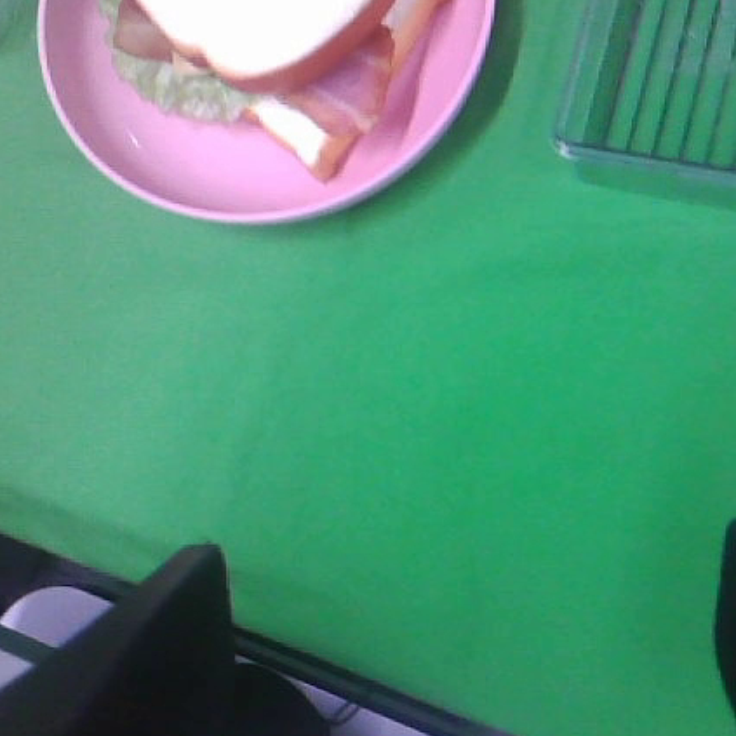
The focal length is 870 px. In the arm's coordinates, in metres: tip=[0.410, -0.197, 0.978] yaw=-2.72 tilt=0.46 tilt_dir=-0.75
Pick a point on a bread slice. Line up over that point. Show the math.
Bread slice: pixel (270, 35)
Where the gripper would land: (554, 475)
Error right in the image ≈ -0.110 m
Error up in the image ≈ 0.175 m
Image right, in the arm's axes = (cos(yaw), sin(yaw)) = (cos(-2.72), sin(-2.72)) = (-0.912, -0.409)
Image up, in the arm's axes = (-sin(yaw), cos(yaw)) = (0.409, -0.912)
Move = error right × image right + error up × image up = -0.110 × (-0.912, -0.409) + 0.175 × (0.409, -0.912) = (0.172, -0.115) m
Target = tip + move = (0.410, -0.197) + (0.172, -0.115) = (0.582, -0.312) m
Length of the move = √(0.172² + (-0.115)²) = 0.207 m
Lined up before moving (within 0.02 m)? 0.207 ≥ 0.02, so no
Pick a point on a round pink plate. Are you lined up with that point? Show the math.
Round pink plate: pixel (211, 173)
Where the gripper would land: (554, 475)
Error right in the image ≈ -0.156 m
Error up in the image ≈ 0.134 m
Image right, in the arm's axes = (cos(yaw), sin(yaw)) = (cos(-2.72), sin(-2.72)) = (-0.912, -0.409)
Image up, in the arm's axes = (-sin(yaw), cos(yaw)) = (0.409, -0.912)
Move = error right × image right + error up × image up = -0.156 × (-0.912, -0.409) + 0.134 × (0.409, -0.912) = (0.197, -0.058) m
Target = tip + move = (0.410, -0.197) + (0.197, -0.058) = (0.607, -0.255) m
Length of the move = √(0.197² + (-0.058)²) = 0.205 m
Lined up (within 0.02 m)? 0.205 ≥ 0.02, so no
